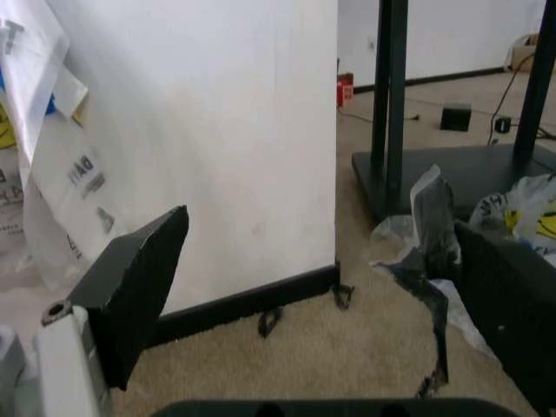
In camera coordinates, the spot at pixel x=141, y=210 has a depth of 50.5 cm.
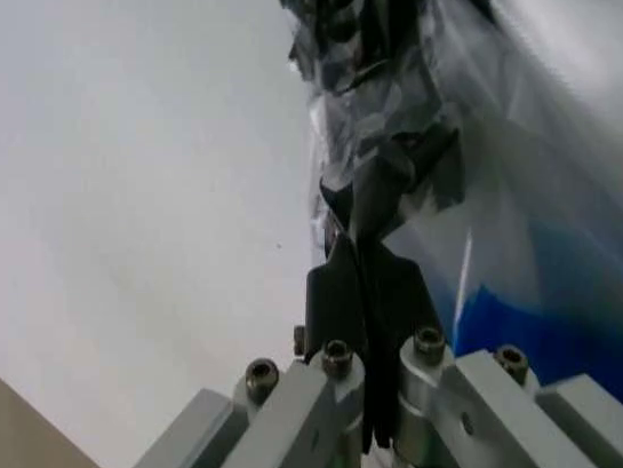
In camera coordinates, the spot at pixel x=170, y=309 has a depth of 31.9 cm.
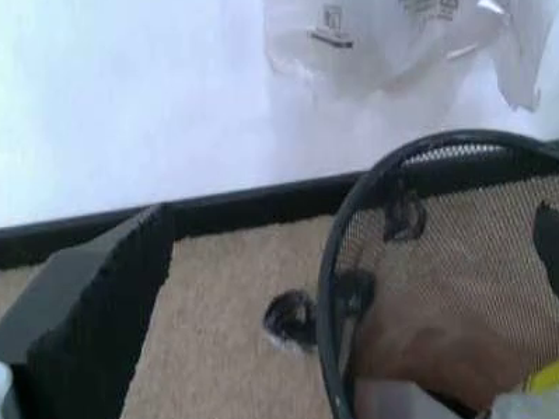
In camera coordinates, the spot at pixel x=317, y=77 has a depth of 39.6 cm.
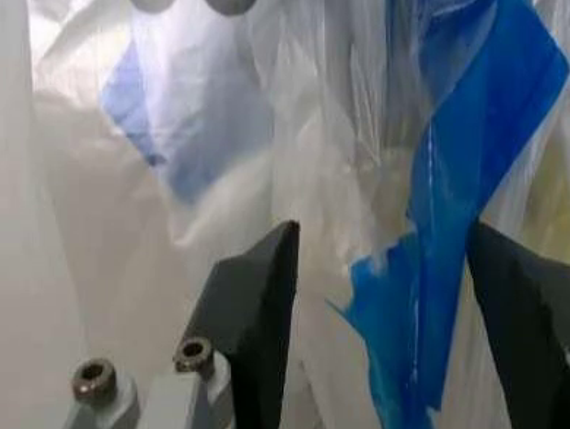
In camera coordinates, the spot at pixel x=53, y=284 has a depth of 26.7 cm.
